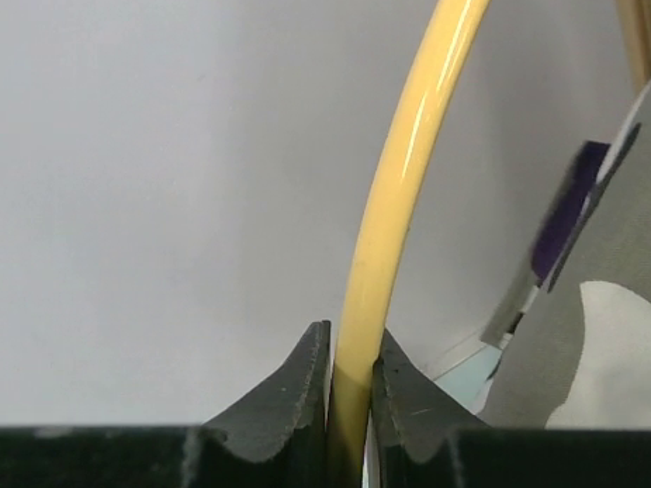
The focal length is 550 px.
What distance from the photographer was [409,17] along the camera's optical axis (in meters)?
0.38

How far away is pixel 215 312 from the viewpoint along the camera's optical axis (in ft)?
1.59

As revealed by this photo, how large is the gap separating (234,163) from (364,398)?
0.31 metres

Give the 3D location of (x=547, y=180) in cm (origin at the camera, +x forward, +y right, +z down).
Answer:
(51.2, 21.0, -6.0)

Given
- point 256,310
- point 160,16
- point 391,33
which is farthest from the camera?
point 256,310

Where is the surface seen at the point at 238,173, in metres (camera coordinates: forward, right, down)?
(0.409, -0.063, -0.051)

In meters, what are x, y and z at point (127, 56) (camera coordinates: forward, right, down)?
(0.336, -0.117, -0.111)

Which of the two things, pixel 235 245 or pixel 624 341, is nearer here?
pixel 624 341

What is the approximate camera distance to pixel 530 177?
19.82 inches

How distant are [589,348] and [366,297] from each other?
0.18 meters

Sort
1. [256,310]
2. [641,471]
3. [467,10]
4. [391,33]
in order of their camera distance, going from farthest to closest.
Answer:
[256,310] → [391,33] → [467,10] → [641,471]

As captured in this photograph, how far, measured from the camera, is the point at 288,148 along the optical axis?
1.343 ft

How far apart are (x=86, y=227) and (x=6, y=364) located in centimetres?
15.0

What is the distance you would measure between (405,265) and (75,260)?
283 mm

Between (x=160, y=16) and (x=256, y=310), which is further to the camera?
(x=256, y=310)

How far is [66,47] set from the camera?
0.32m

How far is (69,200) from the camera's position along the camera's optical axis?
0.38 m

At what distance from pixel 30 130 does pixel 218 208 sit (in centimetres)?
13.3

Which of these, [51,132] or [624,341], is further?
[51,132]

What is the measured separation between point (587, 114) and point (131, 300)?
0.42 metres

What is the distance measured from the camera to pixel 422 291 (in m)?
0.55

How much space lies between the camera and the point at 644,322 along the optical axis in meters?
0.24

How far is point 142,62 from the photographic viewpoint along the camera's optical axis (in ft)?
1.12
